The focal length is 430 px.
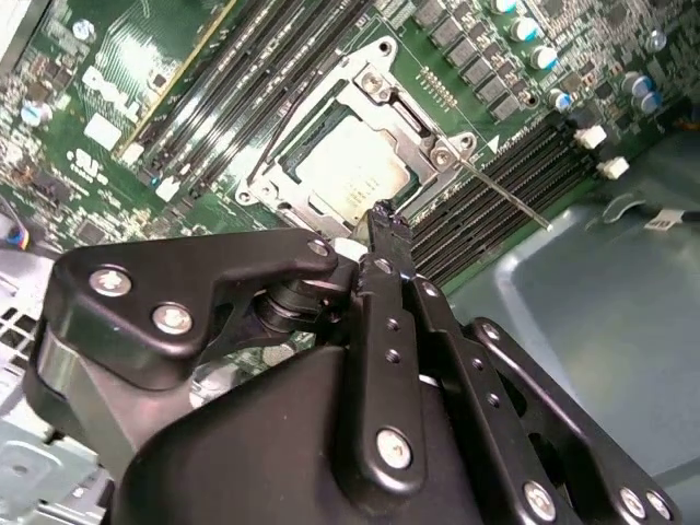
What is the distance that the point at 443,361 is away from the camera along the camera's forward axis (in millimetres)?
97

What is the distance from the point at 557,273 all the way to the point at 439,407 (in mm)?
144

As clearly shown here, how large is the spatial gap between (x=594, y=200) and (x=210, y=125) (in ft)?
0.612

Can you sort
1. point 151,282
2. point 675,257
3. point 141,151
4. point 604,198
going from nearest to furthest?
point 151,282, point 675,257, point 141,151, point 604,198

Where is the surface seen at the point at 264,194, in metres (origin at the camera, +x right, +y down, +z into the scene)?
(-0.040, -0.032, 0.207)

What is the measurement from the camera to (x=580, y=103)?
0.625 feet

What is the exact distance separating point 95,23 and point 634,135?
0.789ft

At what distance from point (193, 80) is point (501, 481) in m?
0.181

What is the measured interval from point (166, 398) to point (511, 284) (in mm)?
189

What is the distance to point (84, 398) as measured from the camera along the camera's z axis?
6.7cm

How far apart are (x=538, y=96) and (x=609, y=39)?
0.034m

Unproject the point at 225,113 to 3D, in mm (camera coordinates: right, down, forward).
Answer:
(-54, -65, 191)

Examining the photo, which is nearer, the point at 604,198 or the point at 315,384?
the point at 315,384

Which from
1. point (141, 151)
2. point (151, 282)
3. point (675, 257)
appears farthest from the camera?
point (141, 151)

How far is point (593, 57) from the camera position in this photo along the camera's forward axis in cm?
18.1

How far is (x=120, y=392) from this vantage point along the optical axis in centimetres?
6.5

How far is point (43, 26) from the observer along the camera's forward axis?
0.175 metres

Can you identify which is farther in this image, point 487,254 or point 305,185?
point 487,254

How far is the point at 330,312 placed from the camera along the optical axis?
11.6 centimetres

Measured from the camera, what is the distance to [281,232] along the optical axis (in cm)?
11.2

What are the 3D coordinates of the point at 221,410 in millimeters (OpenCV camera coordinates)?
(-19, 22, 64)

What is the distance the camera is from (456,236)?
0.740 ft

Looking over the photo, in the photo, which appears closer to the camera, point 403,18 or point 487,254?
point 403,18
